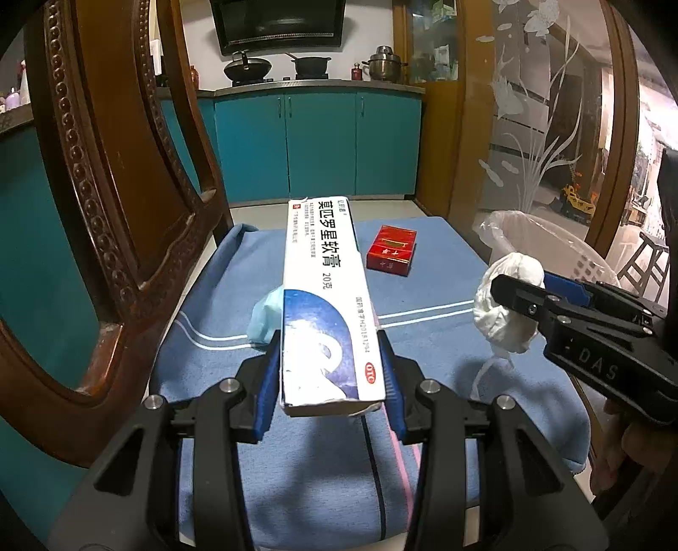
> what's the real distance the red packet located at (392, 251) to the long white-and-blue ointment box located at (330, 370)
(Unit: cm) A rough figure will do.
26 cm
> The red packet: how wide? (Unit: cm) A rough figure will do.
6 cm
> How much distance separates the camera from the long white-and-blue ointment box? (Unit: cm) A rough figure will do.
10 cm
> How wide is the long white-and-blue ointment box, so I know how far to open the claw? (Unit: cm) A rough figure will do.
4 cm
